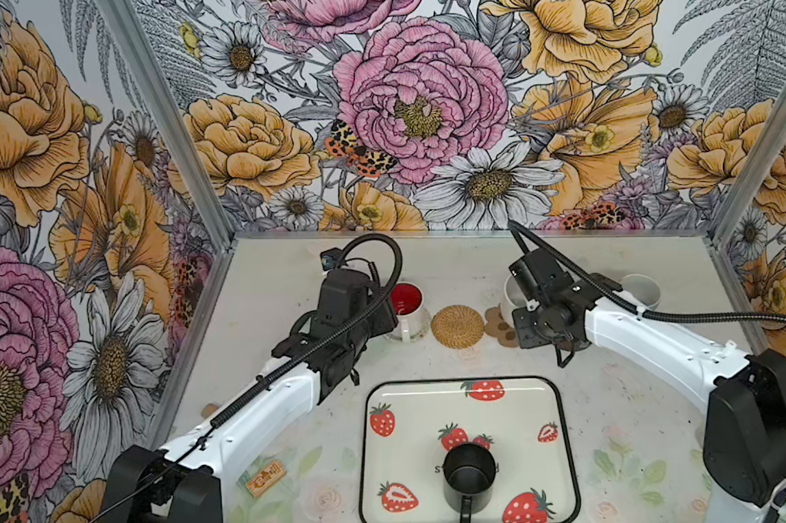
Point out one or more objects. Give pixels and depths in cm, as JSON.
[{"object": "tan wicker coaster", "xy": [458, 327], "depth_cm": 107.0}, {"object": "red mug", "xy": [411, 313], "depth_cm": 99.2}, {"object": "small wooden block", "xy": [265, 472], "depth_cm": 86.3}, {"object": "black mug", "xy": [469, 470], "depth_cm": 86.7}, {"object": "strawberry print serving tray", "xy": [410, 425], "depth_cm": 93.1}]
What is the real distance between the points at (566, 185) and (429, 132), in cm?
33.9
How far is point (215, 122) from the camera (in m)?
1.061
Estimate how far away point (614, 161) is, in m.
1.148
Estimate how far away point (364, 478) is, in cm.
85.7
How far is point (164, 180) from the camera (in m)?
1.046
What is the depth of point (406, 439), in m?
0.917
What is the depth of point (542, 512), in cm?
83.2
